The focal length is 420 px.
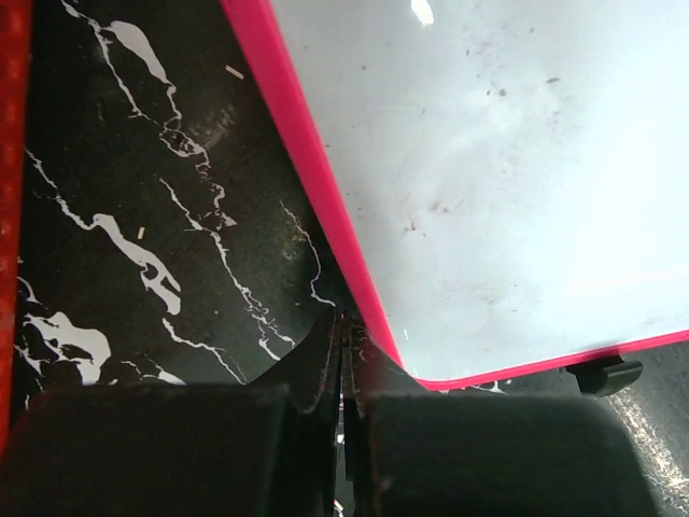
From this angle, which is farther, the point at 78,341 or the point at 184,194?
the point at 78,341

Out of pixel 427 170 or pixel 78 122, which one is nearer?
pixel 427 170

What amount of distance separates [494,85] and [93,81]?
145 millimetres

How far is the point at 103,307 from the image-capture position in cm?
18.4

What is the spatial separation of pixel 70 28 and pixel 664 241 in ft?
0.752

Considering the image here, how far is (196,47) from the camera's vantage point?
0.153 m

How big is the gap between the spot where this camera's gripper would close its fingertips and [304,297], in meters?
0.035

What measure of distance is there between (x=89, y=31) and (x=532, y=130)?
6.31 inches

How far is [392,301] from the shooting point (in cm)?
15.0

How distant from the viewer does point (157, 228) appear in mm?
173

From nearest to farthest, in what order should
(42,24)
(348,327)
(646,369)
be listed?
(348,327), (42,24), (646,369)

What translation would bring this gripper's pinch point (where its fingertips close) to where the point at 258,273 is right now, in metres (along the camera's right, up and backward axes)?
(-0.035, 0.015, -0.028)

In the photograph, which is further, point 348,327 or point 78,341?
point 78,341

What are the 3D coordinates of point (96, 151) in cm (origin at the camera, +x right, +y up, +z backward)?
(-9.9, 4.4, -16.5)

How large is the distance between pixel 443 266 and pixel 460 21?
0.076 meters

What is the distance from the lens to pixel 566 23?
0.121 metres

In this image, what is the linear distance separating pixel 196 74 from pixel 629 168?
15.5 cm

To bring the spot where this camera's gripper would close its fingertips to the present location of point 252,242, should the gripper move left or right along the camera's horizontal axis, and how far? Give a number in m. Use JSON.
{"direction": "left", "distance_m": 0.037}

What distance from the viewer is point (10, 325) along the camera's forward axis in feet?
0.559

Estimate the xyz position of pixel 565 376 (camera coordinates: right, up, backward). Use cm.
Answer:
(9.8, -5.1, -18.7)

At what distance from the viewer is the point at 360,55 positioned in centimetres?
12.0

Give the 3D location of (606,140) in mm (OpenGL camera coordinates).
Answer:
(84, 39, -133)

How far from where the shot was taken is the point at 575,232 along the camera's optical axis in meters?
0.144

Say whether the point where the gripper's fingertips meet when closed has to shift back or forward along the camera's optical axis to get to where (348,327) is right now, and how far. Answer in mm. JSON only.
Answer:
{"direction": "back", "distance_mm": 30}

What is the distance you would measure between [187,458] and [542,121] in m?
0.137

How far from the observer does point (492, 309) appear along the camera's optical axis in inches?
6.10

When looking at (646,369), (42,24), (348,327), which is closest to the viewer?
(348,327)
